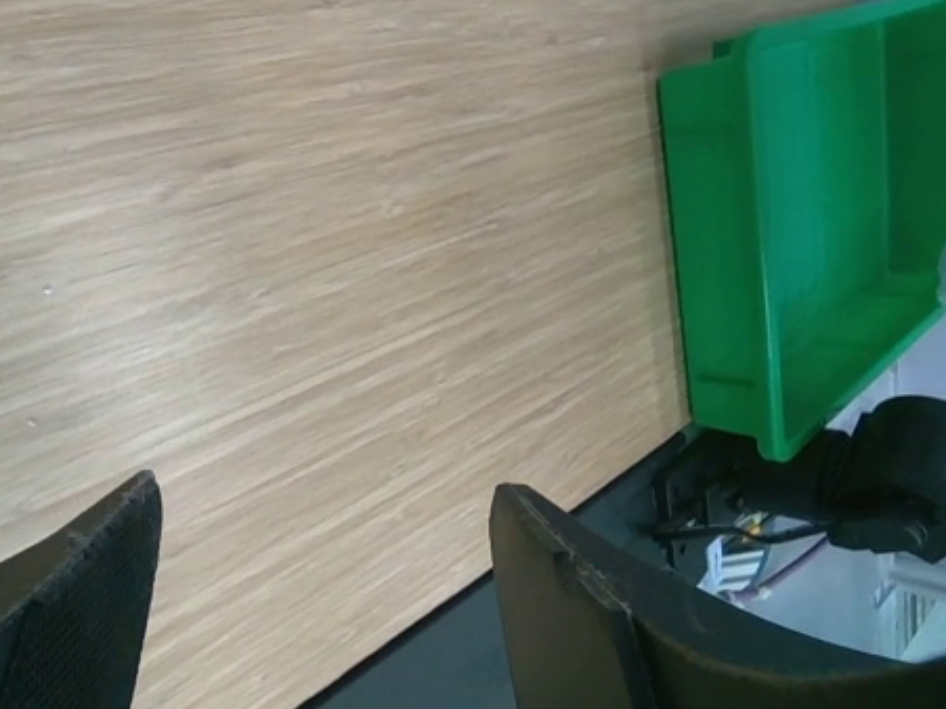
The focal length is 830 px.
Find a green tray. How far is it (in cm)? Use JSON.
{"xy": [821, 135], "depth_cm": 60.6}
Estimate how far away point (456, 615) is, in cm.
40.1
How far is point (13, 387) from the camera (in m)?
0.26
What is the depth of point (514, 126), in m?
0.40
